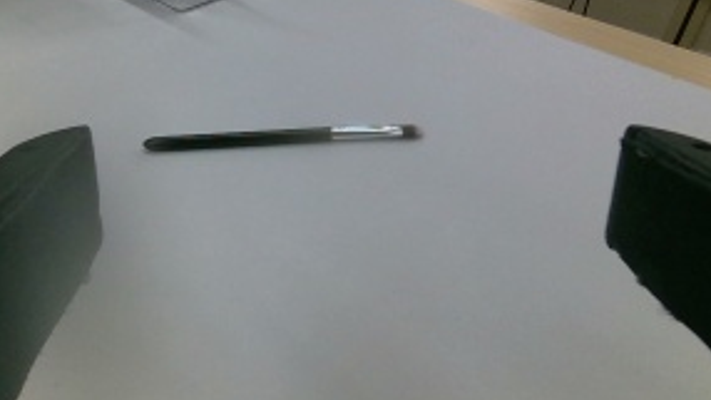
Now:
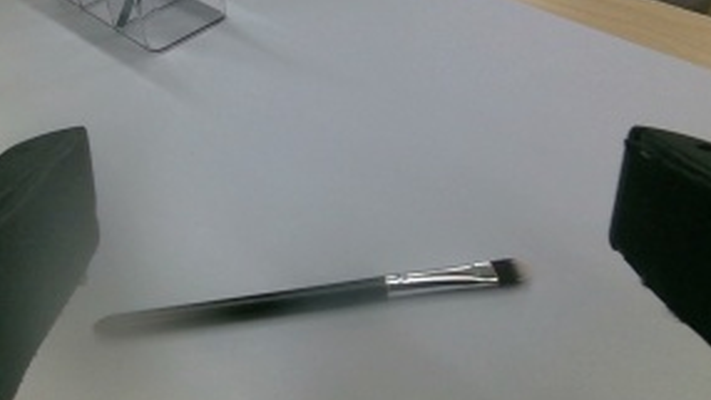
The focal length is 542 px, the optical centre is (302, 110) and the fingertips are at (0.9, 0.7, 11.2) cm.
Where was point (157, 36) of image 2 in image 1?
[181, 1]
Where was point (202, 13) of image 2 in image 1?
out of view
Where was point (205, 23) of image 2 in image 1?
out of view
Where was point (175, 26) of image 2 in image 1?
out of view
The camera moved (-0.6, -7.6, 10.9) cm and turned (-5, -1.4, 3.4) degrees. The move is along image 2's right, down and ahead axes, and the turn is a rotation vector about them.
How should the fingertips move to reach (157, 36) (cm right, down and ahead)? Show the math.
Match in image 1: (181, 1)
Lens distortion: small
Corrected for the turn = (181, 1) rotated by (5, 1.4, -3.4) degrees = (185, -41)
Shift in y = -41 − 36 = -77 px
Pixels from centre = -41 − 110 = -151 px
Depth = (focal length × move down − pixels from centre × move ahead) / shift = (542 × (-7.6) − (-151) × 10.9) / (-77) = (-4119.2 − (-1645.9)) / (-77) = -2473.3 / (-77) = 32.1 cm
Right of the camera = (x − centre x) × depth / focal length = (157 − 302) × 32.1 / 542 = -8.6 cm
Down from the camera = (y − centre y) × depth / focal length = (36 − 110) × 32.1 / 542 = -4.4 cm
Offset = (right, down, depth) − fingertips = (-8.6, -4.4, 32.1) − (0.9, 0.7, 11.2) = (-9.5, -5.1, 20.9) cm
Between the fingers? no
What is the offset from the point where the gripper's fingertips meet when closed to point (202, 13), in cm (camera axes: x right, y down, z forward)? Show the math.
Match in image 1: out of view, so can't triangulate
Depth ≈ 33.0 cm
Right of the camera = (x − centre x) × depth / focal length = (202 − 302) × 33.0 / 542 = -6.1 cm
Down from the camera = (y − centre y) × depth / focal length = (13 − 110) × 33.0 / 542 = -5.9 cm
Offset = (right, down, depth) − fingertips = (-6.1, -5.9, 33.0) − (0.9, 0.7, 11.2) = (-7.0, -6.6, 21.8) cm
Between the fingers? no
